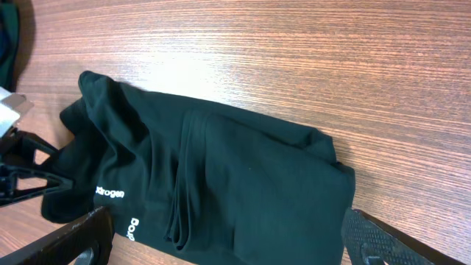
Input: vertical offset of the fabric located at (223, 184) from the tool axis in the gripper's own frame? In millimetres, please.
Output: Down: 74 millimetres.
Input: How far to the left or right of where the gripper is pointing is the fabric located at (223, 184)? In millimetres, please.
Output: Left: 10 millimetres.
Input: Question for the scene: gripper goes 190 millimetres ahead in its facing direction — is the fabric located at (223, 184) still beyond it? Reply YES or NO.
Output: NO.
